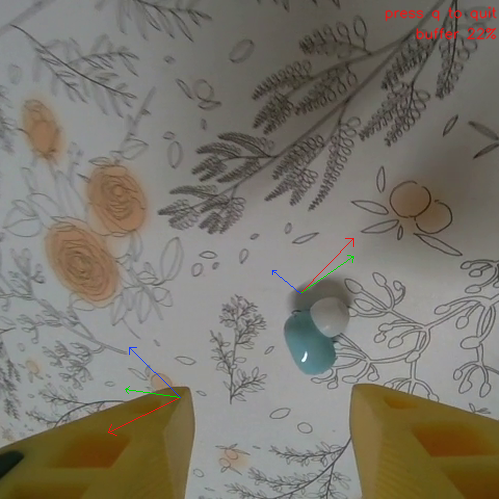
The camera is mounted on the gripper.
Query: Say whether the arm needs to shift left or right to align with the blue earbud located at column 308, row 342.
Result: right
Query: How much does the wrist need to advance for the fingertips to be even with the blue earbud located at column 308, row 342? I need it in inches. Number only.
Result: 1.3
